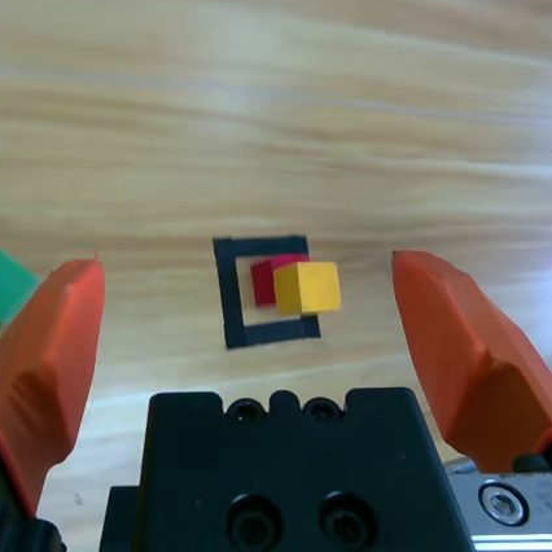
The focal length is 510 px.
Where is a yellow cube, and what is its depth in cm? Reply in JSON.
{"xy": [306, 287], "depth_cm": 41.2}
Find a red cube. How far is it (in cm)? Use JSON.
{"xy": [263, 270], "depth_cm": 46.6}
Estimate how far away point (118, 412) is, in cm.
40.9
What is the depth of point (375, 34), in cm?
62.2
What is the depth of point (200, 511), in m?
0.06
